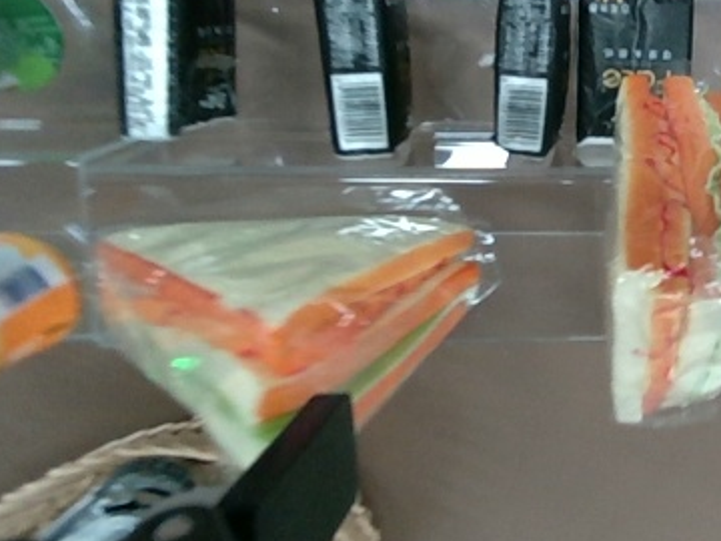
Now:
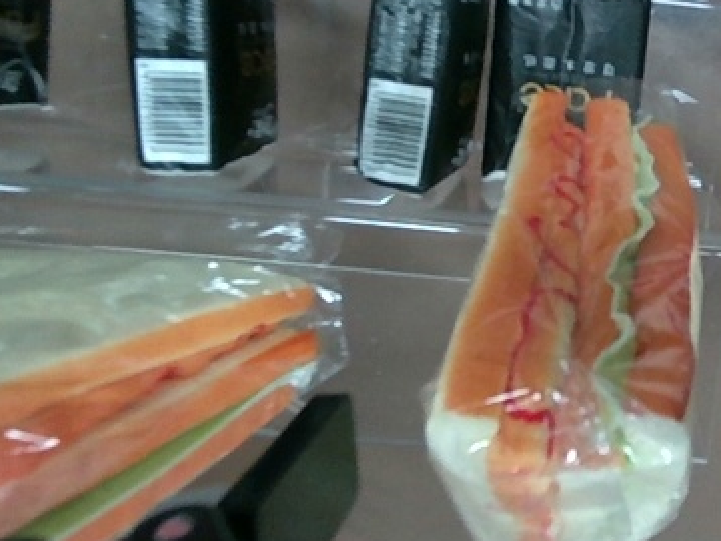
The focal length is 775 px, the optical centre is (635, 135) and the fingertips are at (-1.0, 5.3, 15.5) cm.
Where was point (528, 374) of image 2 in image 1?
[672, 247]
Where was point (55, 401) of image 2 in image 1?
[355, 301]
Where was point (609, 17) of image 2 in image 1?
[665, 15]
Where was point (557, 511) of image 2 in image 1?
[685, 341]
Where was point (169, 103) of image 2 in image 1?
[356, 105]
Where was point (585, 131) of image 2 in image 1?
[666, 100]
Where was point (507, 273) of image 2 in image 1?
[643, 193]
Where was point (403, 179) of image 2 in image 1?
[529, 147]
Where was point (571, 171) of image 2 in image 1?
[664, 127]
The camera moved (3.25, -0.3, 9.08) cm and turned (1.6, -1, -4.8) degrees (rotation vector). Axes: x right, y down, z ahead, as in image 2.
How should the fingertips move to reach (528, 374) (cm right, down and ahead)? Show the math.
In image 1: (672, 247)
Lens distortion: small
With the camera's turn undone = (672, 247) rotated by (-1.6, 1, 4.8) degrees = (675, 273)
Shift in x = 675 − 528 = 147 px
Pixels from centre = 675 − 635 = 40 px
Depth = (focal length × move right − pixels from centre × move ahead) ÷ shift = (775 × 3.25 − 40 × 9.08) ÷ 147 = (2518.75 − 363.2) ÷ 147 = 2155.55 ÷ 147 = 14.7 cm
Right of the camera = (x − centre x) × depth ÷ focal length = (528 − 635) × 14.7 ÷ 775 = -2.0 cm
Down from the camera = (y − centre y) × depth ÷ focal length = (374 − 135) × 14.7 ÷ 775 = 4.5 cm
Offset = (right, down, depth) − fingertips = (-2.0, 4.5, 14.7) − (-1.0, 5.3, 15.5) = (-1.0, -0.8, -0.8) cm
Between the fingers? yes
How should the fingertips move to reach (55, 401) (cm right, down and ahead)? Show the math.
In image 1: (355, 301)
Lens distortion: small
With the camera's turn undone = (355, 301) rotated by (-1.6, 1, 4.8) degrees = (355, 299)
Shift in x = 355 − 55 = 300 px
Pixels from centre = 355 − 635 = -280 px
Depth = (focal length × move right − pixels from centre × move ahead) ÷ shift = (775 × 3.25 − (-280) × 9.08) ÷ 300 = (2518.75 − (-2542.4)) ÷ 300 = 5061.15 ÷ 300 = 16.9 cm
Right of the camera ≈ -12.8 cm
Down from the camera ≈ 5.9 cm
Offset = (right, down, depth) − fingertips = (-12.8, 5.9, 16.9) − (-1.0, 5.3, 15.5) = (-11.8, 0.6, 1.4) cm
Between the fingers? no
